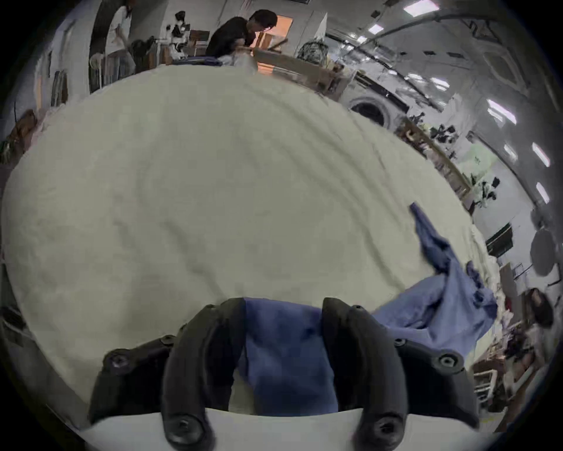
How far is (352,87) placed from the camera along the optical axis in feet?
3.167

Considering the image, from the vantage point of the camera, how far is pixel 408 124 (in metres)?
1.081

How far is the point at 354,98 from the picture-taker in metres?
1.045

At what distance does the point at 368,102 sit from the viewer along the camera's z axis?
1.034 metres

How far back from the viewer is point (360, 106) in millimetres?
1094
